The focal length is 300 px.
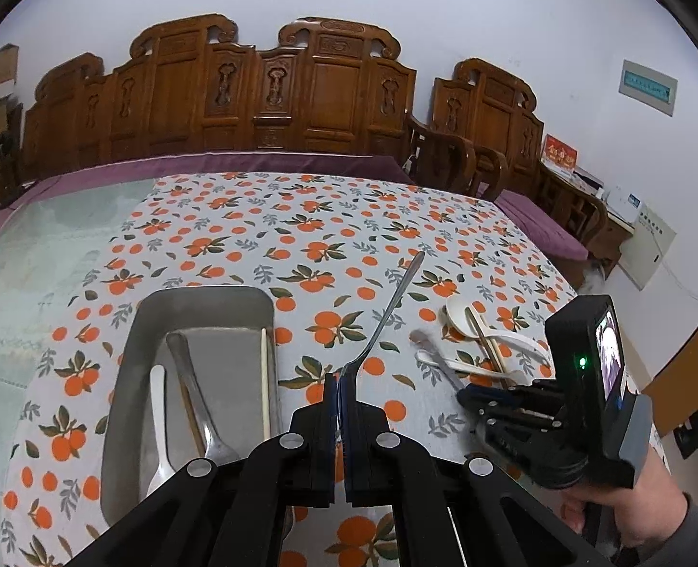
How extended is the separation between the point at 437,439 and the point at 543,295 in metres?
0.360

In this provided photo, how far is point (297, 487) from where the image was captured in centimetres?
6.1

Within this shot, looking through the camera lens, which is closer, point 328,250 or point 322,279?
point 322,279

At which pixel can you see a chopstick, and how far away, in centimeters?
(264,380), 23.5 centimeters

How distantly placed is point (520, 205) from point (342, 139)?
0.833 metres

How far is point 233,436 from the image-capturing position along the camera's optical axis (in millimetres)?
192

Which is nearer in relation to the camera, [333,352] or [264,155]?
[333,352]

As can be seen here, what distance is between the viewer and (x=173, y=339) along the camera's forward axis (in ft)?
0.804

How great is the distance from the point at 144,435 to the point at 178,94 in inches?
52.68

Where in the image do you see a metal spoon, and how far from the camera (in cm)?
(192, 390), 21.2 cm

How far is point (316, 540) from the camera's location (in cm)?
14.4

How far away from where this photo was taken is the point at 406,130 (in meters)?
1.182

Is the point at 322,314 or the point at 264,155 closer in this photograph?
the point at 322,314

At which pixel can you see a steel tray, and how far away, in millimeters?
(122, 395), 156 millimeters

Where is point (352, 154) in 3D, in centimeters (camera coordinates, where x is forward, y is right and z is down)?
(120.0, 1.8, -56.3)

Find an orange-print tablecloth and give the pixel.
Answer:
(291, 231)

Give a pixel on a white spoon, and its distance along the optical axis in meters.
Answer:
(158, 428), 0.176 meters

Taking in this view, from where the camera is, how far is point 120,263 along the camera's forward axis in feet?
1.046

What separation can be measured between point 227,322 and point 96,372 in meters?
0.150

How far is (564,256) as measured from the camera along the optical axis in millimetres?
938

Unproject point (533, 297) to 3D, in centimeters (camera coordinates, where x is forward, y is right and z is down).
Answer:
(42.0, 30.4, 1.8)

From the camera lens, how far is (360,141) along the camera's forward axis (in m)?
1.180
